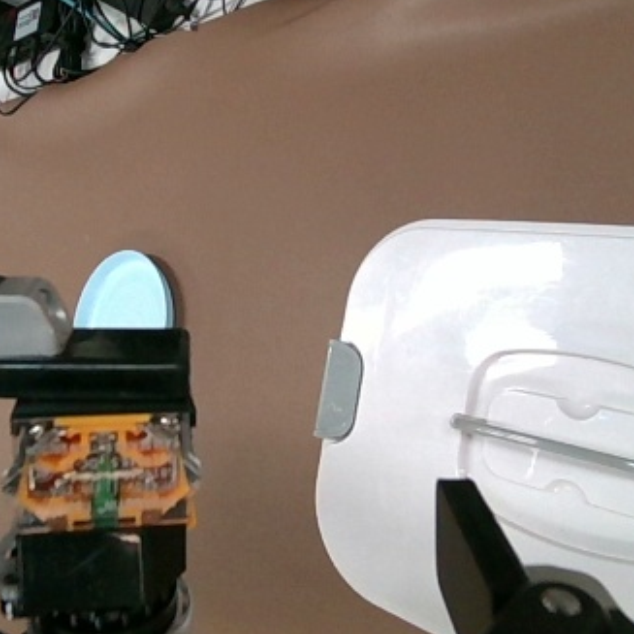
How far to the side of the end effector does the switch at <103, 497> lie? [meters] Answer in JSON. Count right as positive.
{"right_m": -0.020}

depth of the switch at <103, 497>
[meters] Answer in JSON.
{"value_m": 0.142}

